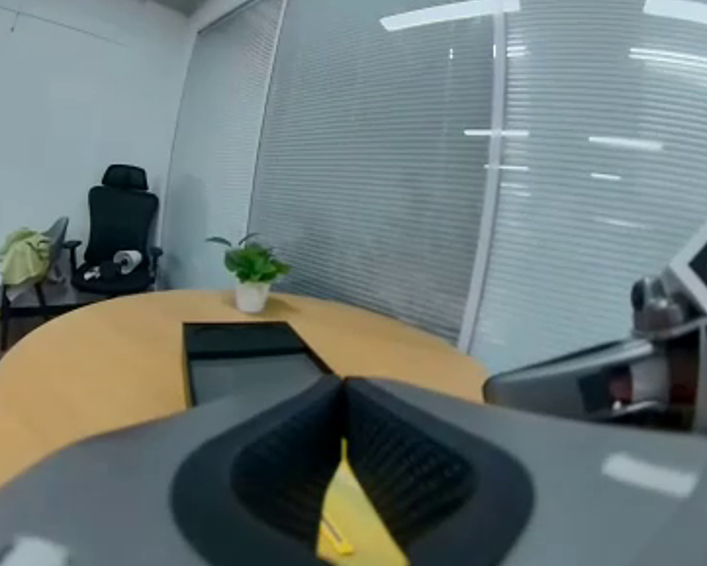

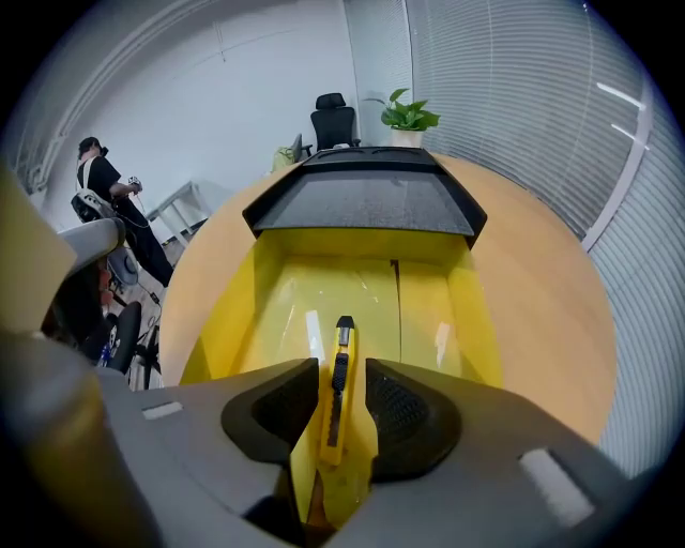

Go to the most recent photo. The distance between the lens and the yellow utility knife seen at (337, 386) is 0.113 meters.
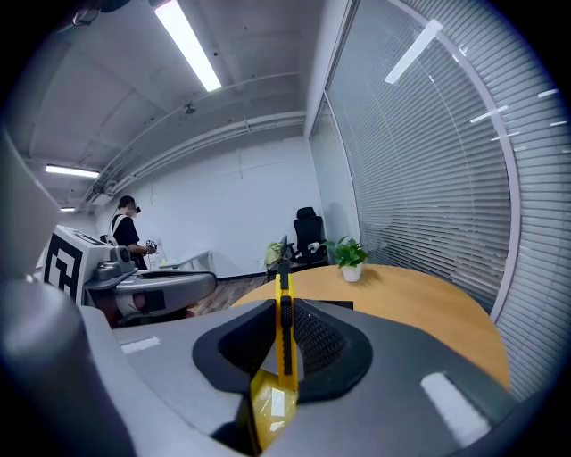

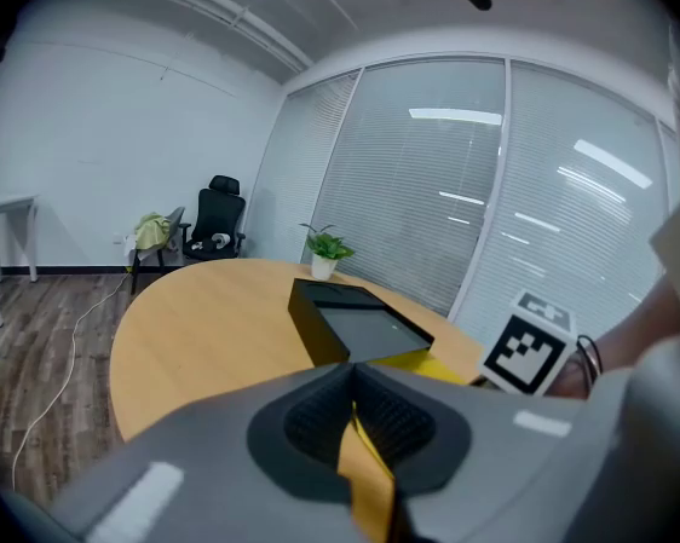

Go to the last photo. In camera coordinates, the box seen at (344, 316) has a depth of 0.327 meters.
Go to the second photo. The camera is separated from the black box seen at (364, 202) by 0.146 meters.
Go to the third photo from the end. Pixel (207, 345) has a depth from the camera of 0.098 meters.
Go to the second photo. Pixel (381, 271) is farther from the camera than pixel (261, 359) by 0.037 meters.
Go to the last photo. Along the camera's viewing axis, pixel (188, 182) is 1.471 meters out.
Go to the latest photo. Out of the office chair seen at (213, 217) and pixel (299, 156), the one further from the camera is the office chair seen at (213, 217).
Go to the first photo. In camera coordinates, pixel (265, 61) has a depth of 1.235 meters.
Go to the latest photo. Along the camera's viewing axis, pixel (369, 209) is 1.046 meters out.
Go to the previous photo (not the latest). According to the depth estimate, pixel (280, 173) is 2.353 meters from the camera.
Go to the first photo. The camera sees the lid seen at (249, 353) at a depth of 0.451 meters.
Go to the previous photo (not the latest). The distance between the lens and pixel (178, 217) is 2.442 meters.
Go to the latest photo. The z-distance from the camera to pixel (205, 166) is 1.530 meters.
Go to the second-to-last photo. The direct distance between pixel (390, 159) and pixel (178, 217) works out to 3.430 meters.
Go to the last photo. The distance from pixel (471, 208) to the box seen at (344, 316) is 0.824 meters.
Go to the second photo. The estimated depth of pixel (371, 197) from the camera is 0.152 meters.
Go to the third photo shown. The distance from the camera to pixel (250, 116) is 2.061 meters.
